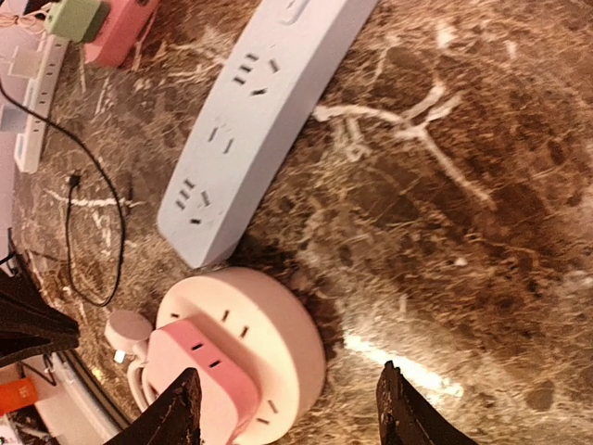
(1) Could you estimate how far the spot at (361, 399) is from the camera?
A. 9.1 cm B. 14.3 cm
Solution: B.
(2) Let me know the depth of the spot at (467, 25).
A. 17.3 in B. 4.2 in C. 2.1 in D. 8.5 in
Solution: B.
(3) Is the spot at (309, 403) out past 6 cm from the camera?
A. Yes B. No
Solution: A.
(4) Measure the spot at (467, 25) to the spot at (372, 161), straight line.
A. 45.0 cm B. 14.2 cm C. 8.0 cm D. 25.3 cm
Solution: C.
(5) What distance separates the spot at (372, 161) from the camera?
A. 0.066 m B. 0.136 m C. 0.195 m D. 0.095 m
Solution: B.
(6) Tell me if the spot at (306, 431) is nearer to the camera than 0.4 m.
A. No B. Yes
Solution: B.
